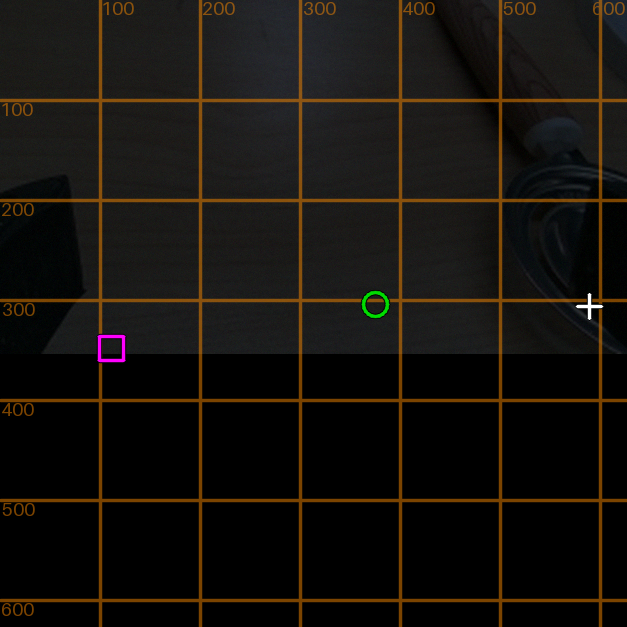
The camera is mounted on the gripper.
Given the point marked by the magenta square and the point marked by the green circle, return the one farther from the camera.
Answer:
the point marked by the green circle
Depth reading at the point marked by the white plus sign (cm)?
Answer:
10 centimetres
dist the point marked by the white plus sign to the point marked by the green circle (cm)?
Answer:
5 centimetres
